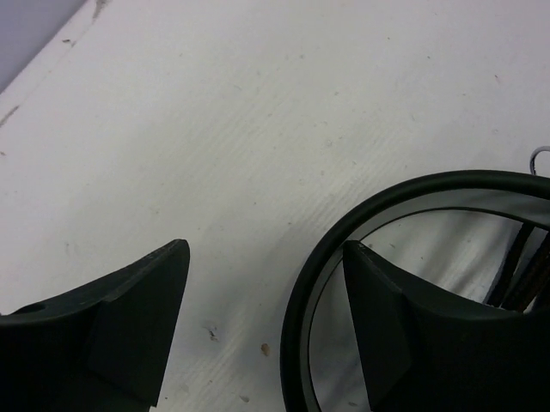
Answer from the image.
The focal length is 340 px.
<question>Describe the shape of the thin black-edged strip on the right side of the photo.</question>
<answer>A curved arc</answer>
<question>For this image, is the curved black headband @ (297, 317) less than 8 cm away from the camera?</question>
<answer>no</answer>
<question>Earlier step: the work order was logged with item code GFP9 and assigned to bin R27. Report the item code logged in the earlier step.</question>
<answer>GFP9</answer>
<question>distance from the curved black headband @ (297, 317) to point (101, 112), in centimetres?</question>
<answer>about 14.5 cm</answer>
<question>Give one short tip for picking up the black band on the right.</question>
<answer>Close the fingers gently on the band so it doesn't bend or slip.</answer>
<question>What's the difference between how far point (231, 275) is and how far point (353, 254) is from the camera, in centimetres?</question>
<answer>about 3.0 cm</answer>
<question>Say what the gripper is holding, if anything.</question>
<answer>Nothing; its fingers are open</answer>
